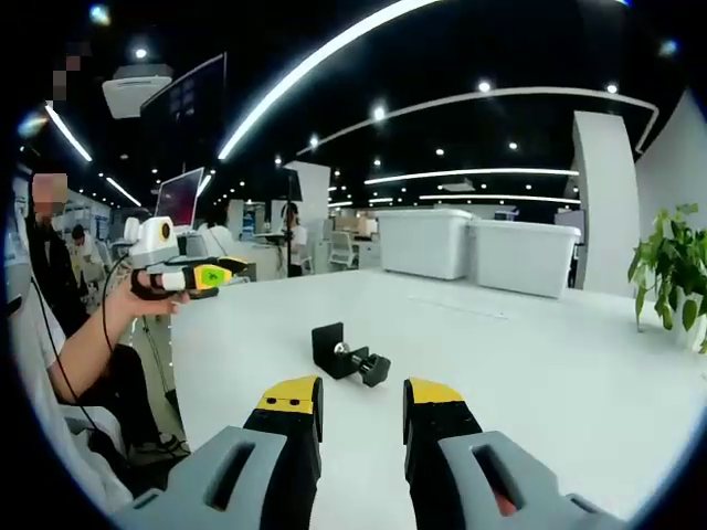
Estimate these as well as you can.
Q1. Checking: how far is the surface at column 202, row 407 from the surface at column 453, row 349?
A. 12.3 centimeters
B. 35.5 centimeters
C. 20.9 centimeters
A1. B. 35.5 centimeters

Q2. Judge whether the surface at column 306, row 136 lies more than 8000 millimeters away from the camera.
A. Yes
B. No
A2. B. No

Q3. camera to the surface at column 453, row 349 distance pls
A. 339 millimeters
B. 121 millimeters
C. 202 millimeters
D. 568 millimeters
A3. A. 339 millimeters

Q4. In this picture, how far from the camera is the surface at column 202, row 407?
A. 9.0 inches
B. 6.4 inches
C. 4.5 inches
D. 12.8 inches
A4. B. 6.4 inches

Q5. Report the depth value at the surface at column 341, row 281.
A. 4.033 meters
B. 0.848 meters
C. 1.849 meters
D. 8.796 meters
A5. B. 0.848 meters

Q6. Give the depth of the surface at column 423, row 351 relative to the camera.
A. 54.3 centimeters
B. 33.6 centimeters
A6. B. 33.6 centimeters

